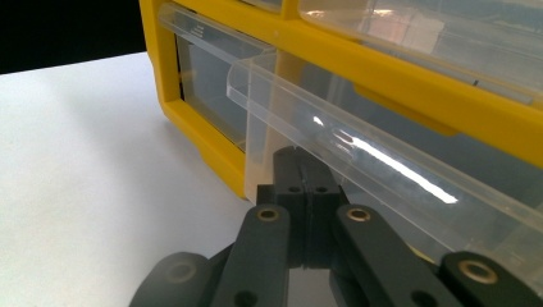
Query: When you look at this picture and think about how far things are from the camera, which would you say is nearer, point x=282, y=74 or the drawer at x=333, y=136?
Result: drawer at x=333, y=136
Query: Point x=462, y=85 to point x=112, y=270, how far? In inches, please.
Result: 6.9
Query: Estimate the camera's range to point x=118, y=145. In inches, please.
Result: 8.9
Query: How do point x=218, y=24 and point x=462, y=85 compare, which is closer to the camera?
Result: point x=462, y=85
